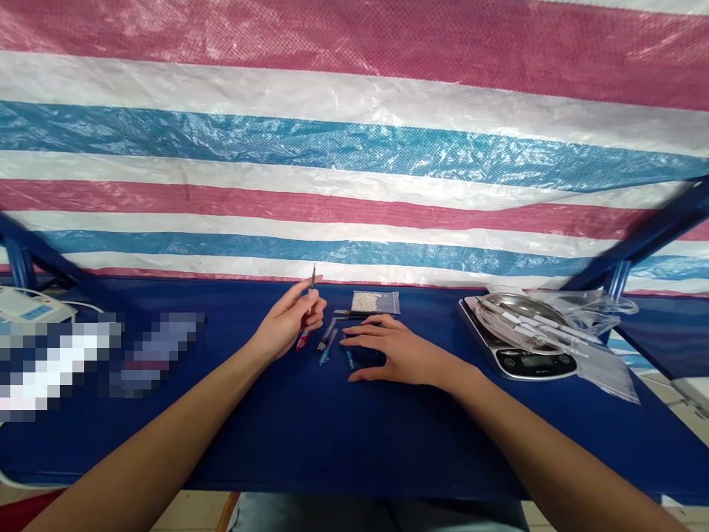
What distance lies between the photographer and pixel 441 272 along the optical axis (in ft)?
1.703

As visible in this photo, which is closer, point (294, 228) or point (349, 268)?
point (294, 228)

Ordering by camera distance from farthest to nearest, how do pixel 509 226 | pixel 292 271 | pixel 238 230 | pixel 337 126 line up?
pixel 292 271 → pixel 238 230 → pixel 509 226 → pixel 337 126

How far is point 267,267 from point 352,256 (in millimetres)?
204

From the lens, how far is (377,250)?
19.58 inches

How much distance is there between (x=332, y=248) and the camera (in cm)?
50.1

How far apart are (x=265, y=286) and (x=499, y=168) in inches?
21.13

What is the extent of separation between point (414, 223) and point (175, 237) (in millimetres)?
503

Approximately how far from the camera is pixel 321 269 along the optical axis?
1.760 ft

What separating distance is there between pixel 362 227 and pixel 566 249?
0.394 m

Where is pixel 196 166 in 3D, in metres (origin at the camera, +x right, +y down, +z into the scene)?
(-0.259, -0.216, 0.379)

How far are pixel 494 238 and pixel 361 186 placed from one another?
297mm

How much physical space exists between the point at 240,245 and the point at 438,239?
0.426 m

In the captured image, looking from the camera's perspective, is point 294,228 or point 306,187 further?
point 294,228

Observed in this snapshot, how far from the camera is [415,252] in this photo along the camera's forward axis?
1.639 ft

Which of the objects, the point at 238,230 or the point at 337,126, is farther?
the point at 238,230

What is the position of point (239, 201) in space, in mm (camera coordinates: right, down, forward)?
(-214, -159, 430)

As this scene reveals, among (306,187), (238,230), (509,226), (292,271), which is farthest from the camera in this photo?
(292,271)

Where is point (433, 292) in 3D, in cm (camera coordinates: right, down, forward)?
(19.1, 8.4, 55.9)

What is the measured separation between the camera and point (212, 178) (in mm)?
390

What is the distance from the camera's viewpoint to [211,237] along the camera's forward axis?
19.67 inches

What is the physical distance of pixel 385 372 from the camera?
0.334 m

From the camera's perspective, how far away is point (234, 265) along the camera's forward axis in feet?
1.782
